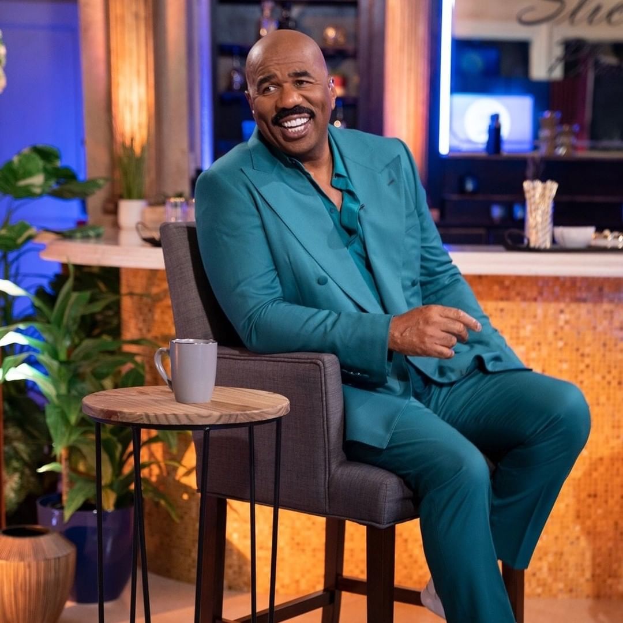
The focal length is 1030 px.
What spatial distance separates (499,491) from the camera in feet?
7.04

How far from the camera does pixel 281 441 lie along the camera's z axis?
6.84 ft

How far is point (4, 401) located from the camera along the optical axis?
3.77 m

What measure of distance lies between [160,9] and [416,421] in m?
5.06

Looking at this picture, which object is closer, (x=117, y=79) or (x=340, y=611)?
(x=340, y=611)

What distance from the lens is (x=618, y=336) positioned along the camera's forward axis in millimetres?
3055

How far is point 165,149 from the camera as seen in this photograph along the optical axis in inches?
263

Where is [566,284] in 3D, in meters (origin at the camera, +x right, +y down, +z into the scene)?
(0.75, -0.08, 3.03)

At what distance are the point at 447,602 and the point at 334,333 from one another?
56 cm

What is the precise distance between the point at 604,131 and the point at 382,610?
640cm

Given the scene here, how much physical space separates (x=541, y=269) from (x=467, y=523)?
1.09 metres

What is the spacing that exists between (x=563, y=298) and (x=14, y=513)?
2.11 metres

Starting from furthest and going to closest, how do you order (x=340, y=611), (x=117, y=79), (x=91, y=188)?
(x=117, y=79), (x=91, y=188), (x=340, y=611)

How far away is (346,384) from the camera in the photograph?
7.11ft

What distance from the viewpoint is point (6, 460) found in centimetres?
366

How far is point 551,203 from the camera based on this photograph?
9.90 feet

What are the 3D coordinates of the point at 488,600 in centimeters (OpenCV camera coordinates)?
(33, 53, 189)

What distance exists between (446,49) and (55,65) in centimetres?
306

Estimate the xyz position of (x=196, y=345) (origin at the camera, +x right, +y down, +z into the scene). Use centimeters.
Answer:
(-20, 6, 178)

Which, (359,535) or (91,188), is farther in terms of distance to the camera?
(91,188)

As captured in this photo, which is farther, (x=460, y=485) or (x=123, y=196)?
(x=123, y=196)

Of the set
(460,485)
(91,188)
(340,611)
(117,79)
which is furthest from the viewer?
(117,79)

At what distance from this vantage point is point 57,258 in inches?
127
